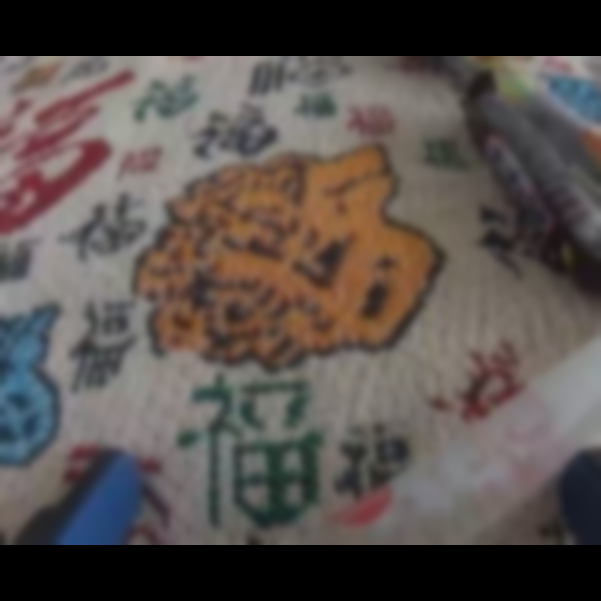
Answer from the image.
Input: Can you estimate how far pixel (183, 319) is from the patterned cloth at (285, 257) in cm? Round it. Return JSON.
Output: {"estimate_cm": 4}
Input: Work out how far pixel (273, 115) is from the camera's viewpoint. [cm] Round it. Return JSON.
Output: {"estimate_cm": 20}
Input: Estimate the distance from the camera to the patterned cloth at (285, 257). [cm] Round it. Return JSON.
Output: {"estimate_cm": 15}
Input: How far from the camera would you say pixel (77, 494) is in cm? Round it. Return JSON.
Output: {"estimate_cm": 8}
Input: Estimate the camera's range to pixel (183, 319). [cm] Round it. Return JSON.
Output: {"estimate_cm": 14}
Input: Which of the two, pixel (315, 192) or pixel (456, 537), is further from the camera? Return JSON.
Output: {"estimate": "pixel (315, 192)"}
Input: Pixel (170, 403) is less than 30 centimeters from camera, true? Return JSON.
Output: {"estimate": true}
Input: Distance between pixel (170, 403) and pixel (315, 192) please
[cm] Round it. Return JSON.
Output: {"estimate_cm": 8}
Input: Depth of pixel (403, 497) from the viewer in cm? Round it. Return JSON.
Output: {"estimate_cm": 9}
